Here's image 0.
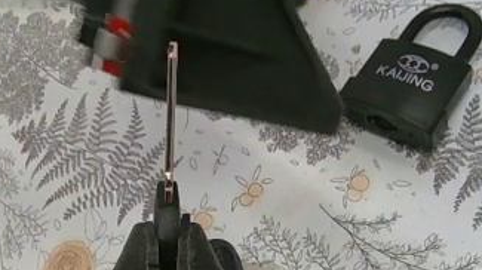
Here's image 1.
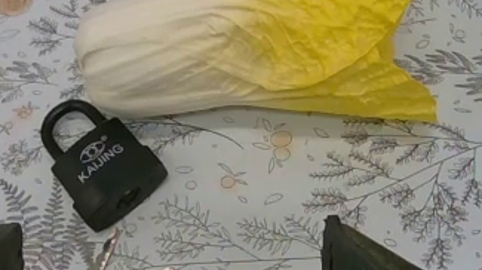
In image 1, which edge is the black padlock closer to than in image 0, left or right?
left
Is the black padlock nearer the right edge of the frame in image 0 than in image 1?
yes
